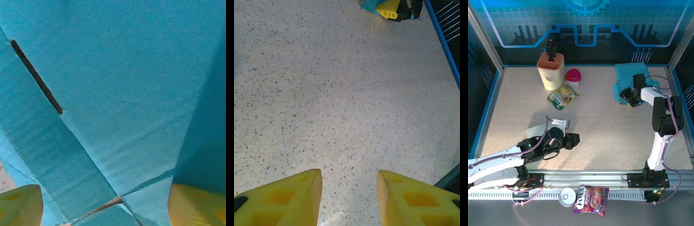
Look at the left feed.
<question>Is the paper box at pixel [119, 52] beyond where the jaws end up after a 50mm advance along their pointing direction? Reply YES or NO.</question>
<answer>NO</answer>
